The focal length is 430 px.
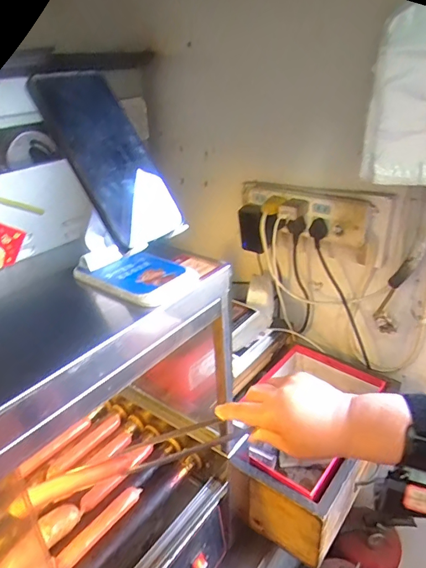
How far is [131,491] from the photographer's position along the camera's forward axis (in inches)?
21.19

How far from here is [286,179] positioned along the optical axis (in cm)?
85.6

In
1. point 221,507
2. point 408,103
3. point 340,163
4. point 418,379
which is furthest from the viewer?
point 418,379

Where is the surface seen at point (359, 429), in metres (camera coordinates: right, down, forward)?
(0.133, 0.132, 0.393)

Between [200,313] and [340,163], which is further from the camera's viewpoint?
[340,163]

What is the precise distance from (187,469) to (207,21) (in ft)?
2.394

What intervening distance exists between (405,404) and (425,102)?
0.373m

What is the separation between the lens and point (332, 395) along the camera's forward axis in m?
0.431

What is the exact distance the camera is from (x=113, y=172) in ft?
1.194

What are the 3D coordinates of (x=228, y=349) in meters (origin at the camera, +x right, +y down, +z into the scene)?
(0.017, 0.072, 0.479)

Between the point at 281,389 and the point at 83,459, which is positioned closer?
the point at 281,389

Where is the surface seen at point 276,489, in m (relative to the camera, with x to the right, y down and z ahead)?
(0.090, 0.290, 0.612)

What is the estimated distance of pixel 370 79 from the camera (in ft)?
1.754

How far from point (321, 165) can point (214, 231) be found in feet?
1.020

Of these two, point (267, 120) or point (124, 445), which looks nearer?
point (124, 445)

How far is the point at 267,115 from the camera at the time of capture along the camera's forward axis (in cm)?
76.9

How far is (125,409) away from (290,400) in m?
0.335

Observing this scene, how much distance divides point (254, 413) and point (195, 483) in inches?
10.19

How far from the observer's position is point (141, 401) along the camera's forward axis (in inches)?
25.44

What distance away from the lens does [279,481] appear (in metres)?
0.620

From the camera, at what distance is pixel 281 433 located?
1.356ft

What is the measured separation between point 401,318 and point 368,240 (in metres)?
0.168

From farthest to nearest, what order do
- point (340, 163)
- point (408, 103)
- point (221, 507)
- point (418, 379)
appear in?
point (418, 379) → point (340, 163) → point (221, 507) → point (408, 103)
